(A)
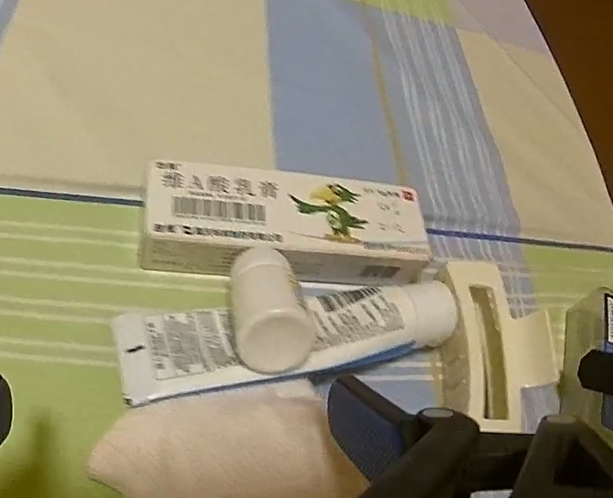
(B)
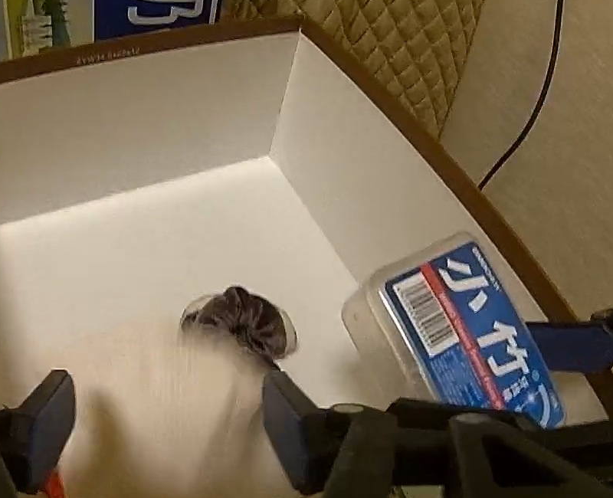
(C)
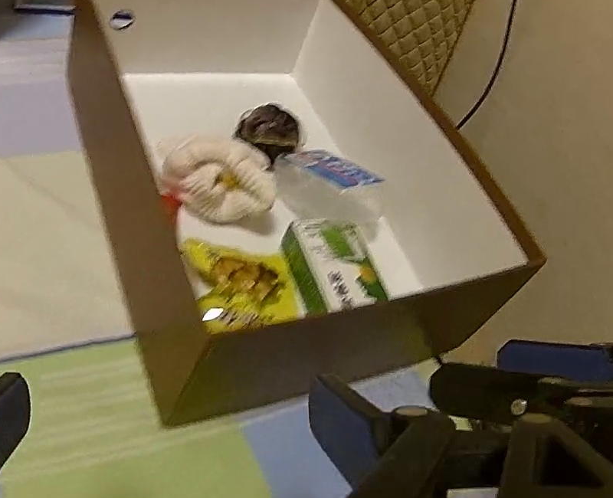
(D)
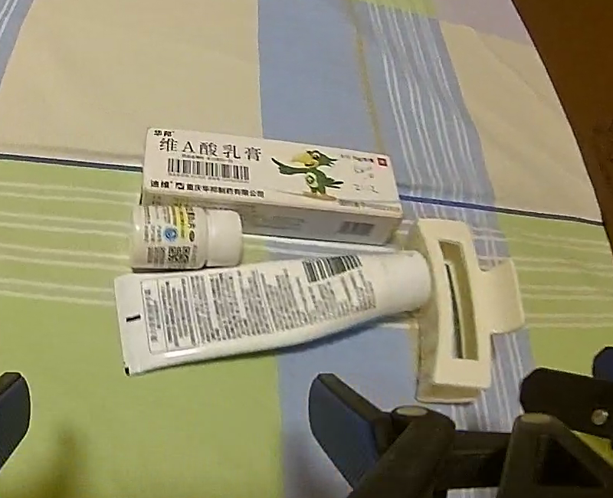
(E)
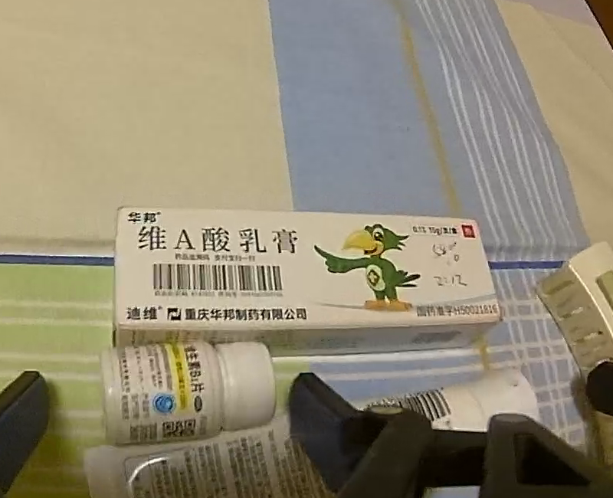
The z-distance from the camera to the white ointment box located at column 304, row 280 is 6.7 in.
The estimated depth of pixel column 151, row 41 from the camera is 8.7 in.
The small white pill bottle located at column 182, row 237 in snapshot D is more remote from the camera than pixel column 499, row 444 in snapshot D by 5.5 in.
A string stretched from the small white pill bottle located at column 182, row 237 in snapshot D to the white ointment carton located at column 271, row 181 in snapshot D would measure 2.1 in.
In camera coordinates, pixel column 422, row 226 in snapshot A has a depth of 10.2 in.
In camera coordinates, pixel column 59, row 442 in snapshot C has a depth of 11.3 in.
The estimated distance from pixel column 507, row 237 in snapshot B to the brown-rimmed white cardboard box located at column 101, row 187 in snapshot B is 9.3 in.
